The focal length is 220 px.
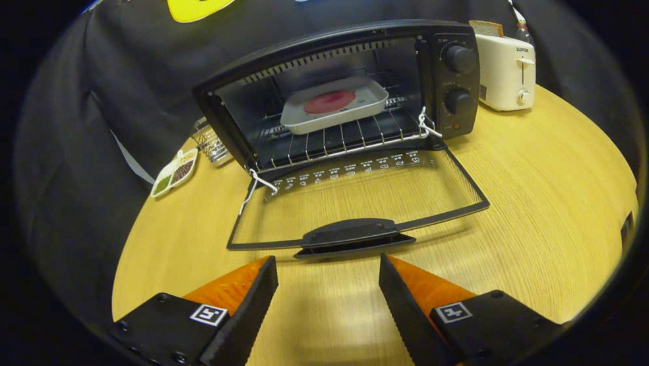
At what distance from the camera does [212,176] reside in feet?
1.271

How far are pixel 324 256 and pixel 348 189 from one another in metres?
0.103

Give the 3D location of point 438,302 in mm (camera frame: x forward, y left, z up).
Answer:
(78, -54, -66)

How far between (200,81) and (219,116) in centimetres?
5.6

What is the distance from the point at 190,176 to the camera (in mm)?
417

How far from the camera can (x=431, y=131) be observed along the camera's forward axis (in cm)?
21.3

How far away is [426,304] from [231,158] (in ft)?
1.342

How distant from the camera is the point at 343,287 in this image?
0.175 m

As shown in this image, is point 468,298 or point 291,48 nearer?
point 468,298

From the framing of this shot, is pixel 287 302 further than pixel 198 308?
Yes

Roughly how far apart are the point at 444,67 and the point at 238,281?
10.96 inches

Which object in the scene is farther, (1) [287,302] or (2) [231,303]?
(1) [287,302]

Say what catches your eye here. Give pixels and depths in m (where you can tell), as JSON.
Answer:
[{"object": "bread slice", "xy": [486, 28]}, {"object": "wooden table", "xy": [549, 195]}, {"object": "divided snack dish", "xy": [175, 173], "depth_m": 0.446}, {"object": "small wire rack", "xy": [212, 144]}, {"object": "white toaster", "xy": [505, 72]}, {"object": "oven", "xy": [338, 92]}]

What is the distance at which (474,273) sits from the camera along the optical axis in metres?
0.143

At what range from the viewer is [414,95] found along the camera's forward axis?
0.234 metres

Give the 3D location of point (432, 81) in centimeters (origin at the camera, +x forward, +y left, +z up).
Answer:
(18.9, -11.7, 12.6)

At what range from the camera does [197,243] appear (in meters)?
0.278

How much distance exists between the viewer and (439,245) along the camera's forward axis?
176 millimetres
